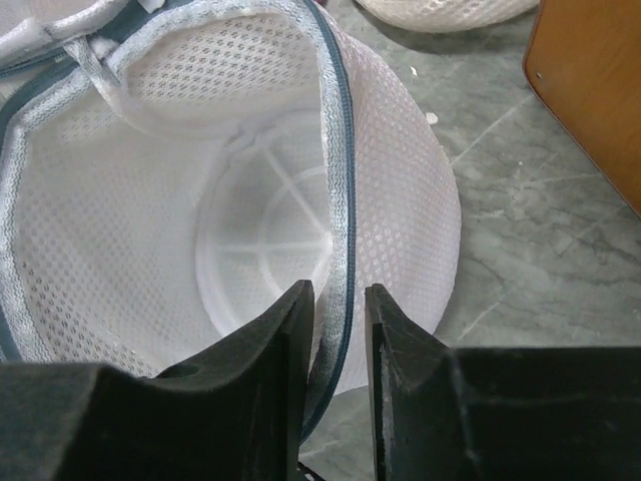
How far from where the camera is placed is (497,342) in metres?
0.234

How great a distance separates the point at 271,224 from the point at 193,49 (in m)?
0.107

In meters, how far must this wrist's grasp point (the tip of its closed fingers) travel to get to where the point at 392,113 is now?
0.067

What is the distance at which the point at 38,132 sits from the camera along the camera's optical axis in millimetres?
172

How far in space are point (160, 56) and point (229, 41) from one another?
2.6 cm

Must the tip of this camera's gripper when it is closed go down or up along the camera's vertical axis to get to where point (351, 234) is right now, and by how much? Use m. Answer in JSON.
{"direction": "up", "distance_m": 0.020}

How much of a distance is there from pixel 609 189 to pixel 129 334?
0.245 metres

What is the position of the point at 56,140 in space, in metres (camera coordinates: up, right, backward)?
(0.039, -0.102, -0.176)

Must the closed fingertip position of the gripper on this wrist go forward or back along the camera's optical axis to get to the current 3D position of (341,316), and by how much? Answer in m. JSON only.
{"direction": "back", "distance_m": 0.019}

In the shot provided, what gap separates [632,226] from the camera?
21.1cm

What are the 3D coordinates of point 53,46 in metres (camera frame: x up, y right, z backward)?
(0.068, -0.094, -0.160)

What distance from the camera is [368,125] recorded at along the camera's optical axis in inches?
5.73

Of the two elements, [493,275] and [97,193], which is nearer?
[97,193]

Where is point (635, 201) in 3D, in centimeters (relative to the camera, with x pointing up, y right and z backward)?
(1.9, 15.4, -20.0)

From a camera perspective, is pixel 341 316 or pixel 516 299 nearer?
pixel 341 316

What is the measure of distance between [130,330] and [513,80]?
0.231 metres

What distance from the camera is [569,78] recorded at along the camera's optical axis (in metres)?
0.176

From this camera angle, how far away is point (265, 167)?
0.800 feet

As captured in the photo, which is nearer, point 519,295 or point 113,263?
point 113,263

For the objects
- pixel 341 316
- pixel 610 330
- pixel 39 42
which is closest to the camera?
pixel 341 316

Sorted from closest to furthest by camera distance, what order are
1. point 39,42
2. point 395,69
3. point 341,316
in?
point 341,316, point 39,42, point 395,69

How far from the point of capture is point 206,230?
239 mm

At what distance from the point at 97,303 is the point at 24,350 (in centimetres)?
3.1

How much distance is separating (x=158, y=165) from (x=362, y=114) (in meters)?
0.109

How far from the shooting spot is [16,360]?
0.167m

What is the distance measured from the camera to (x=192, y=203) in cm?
22.9

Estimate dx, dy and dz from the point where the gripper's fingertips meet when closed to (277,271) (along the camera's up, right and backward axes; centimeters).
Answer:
(0.1, -3.0, -10.3)
